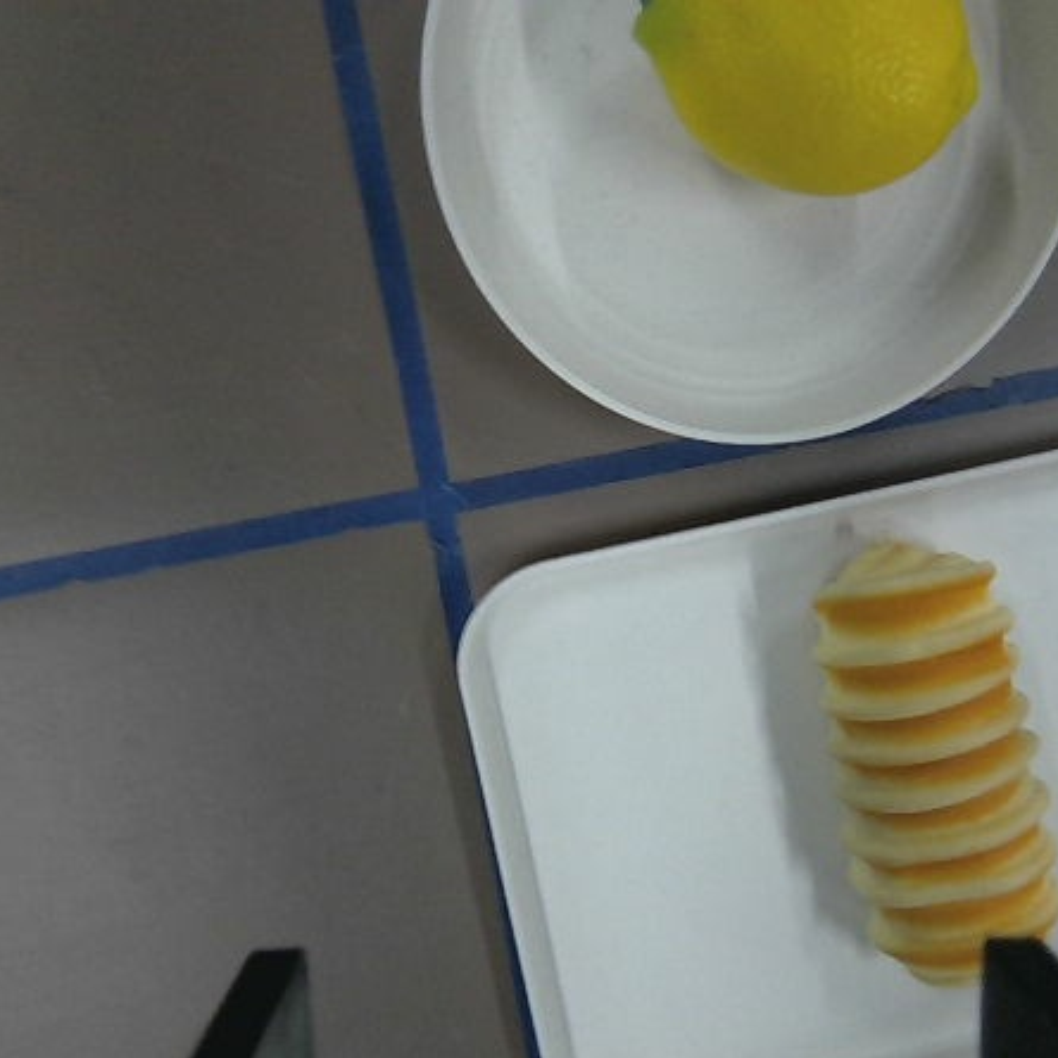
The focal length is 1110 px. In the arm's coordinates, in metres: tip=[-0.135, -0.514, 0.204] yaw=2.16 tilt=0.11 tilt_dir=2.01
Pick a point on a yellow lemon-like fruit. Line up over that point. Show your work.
Yellow lemon-like fruit: pixel (809, 84)
Going straight down, the gripper lands at: (525, 667)
Gap right in the image: about 0.073 m
Gap up in the image: about 0.164 m
Image right, in the arm's axes = (cos(yaw), sin(yaw)) = (cos(2.16), sin(2.16)) = (-0.556, 0.831)
Image up, in the arm's axes = (-sin(yaw), cos(yaw)) = (-0.831, -0.556)
Move = gap right * image right + gap up * image up = 0.073 * (-0.556, 0.831) + 0.164 * (-0.831, -0.556) = (-0.177, -0.031) m
Goal = tip + move = (-0.135, -0.514) + (-0.177, -0.031) = (-0.312, -0.545) m
Distance to move = sqrt((-0.177)^2 + (-0.031)^2) = 0.180 m
Lined up already (within 0.02 m)? 0.180 >= 0.02, so no
